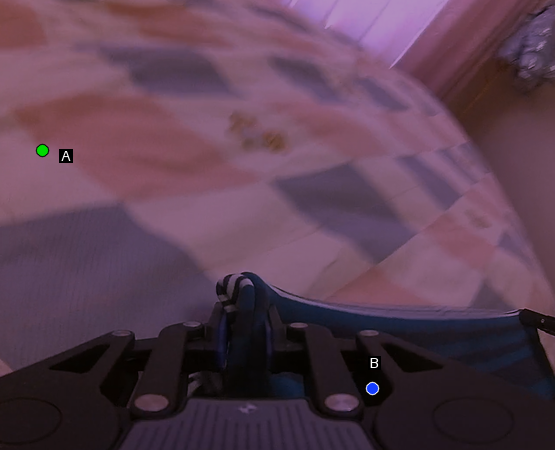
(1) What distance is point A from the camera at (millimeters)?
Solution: 137 millimetres
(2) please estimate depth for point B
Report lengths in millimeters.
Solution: 75 millimetres
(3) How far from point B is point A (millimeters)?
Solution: 183 millimetres
